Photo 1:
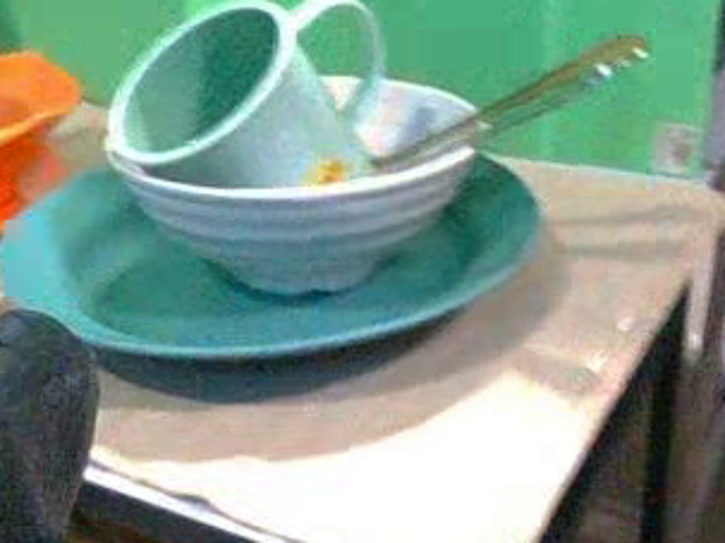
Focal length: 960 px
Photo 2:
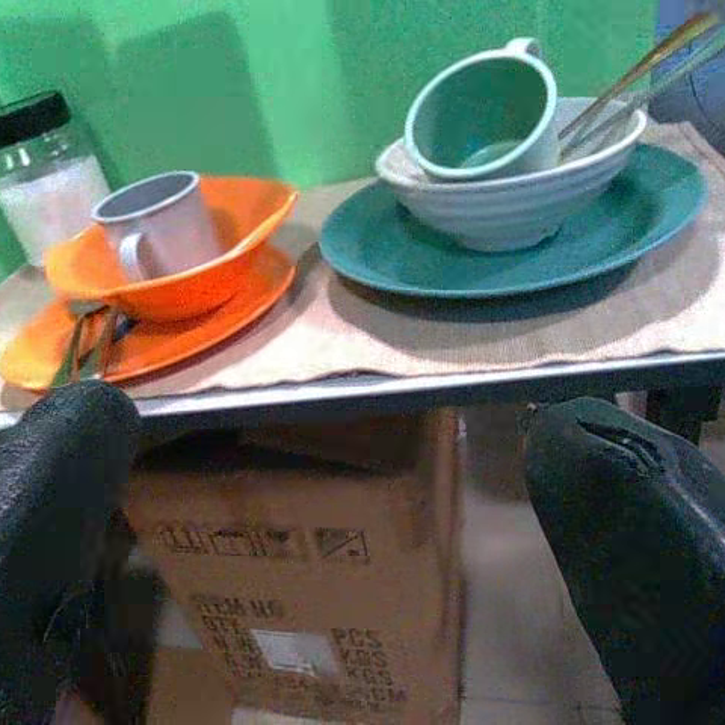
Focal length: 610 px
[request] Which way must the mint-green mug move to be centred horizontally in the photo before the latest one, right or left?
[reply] right
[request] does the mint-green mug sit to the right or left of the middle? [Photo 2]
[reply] right
